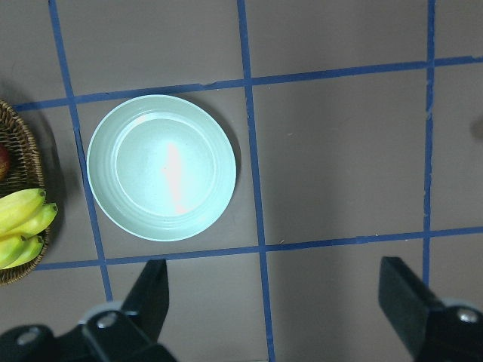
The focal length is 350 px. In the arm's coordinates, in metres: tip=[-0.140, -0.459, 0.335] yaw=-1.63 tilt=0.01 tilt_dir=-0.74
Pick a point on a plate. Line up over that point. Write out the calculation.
Plate: at (161, 167)
Going straight down, the gripper lands at: (259, 160)
Error right in the image: about -0.135 m
Error up in the image: about -0.008 m
Image right, in the arm's axes = (cos(yaw), sin(yaw)) = (cos(-1.63), sin(-1.63)) = (-0.059, -0.998)
Image up, in the arm's axes = (-sin(yaw), cos(yaw)) = (0.998, -0.059)
Move = error right * image right + error up * image up = -0.135 * (-0.059, -0.998) + (-0.008) * (0.998, -0.059) = (0.000, 0.135) m
New position = tip + move = (-0.140, -0.459) + (0.000, 0.135) = (-0.140, -0.324) m
Distance to move = sqrt(0.000^2 + 0.135^2) = 0.135 m
Already lined up (within 0.02 m)? 0.135 >= 0.02, so no
